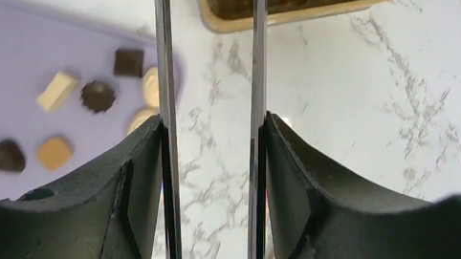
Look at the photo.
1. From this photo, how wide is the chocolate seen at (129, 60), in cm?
2.5 cm
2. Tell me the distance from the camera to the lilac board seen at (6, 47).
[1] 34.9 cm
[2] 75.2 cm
1
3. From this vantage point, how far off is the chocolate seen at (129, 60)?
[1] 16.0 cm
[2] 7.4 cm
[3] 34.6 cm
3
